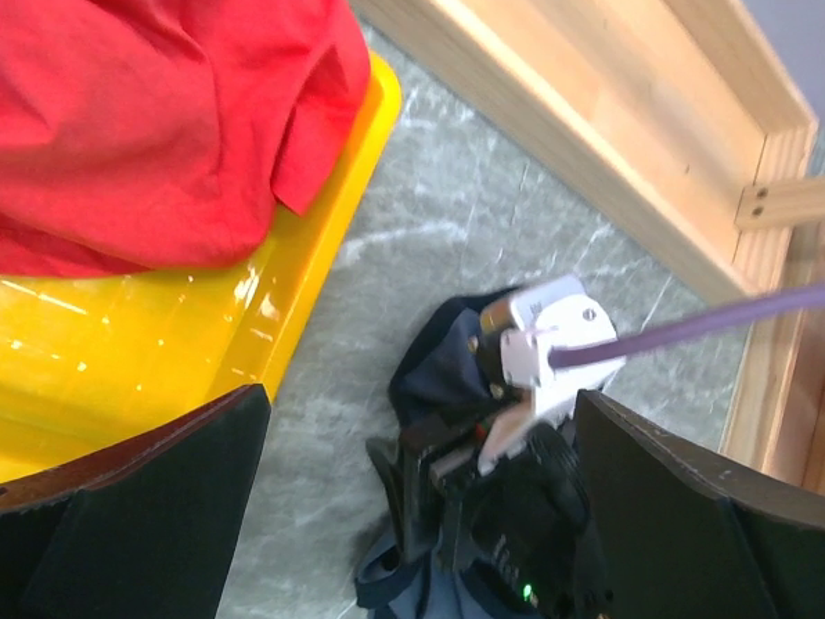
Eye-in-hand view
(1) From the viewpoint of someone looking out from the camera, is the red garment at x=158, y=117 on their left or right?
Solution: left
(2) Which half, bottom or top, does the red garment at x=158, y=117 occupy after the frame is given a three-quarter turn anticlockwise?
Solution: top
